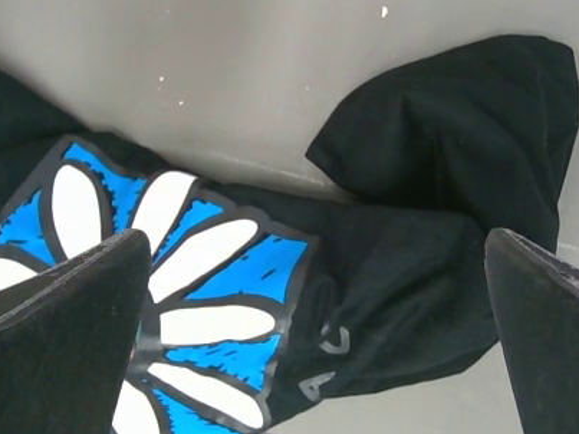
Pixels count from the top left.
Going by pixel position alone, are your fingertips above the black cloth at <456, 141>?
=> No.
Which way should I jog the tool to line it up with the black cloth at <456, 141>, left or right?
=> Looks like right.
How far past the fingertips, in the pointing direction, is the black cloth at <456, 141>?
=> Close to 128 mm.
